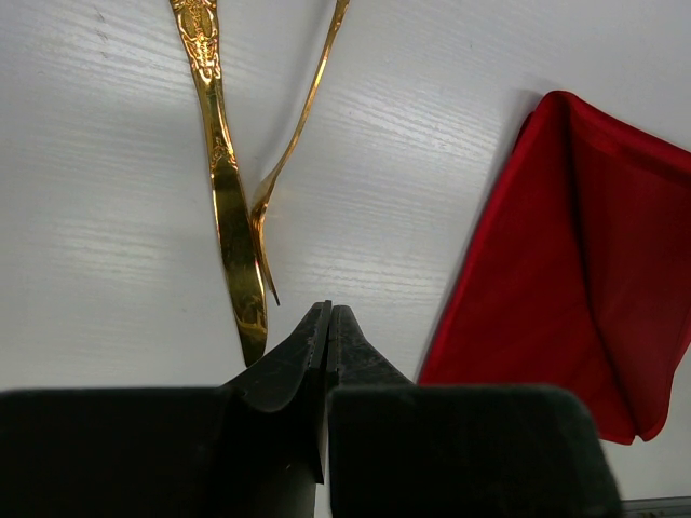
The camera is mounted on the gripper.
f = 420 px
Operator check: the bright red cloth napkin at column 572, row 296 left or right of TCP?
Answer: Right.
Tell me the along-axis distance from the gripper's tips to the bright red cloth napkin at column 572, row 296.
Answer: 95 millimetres.
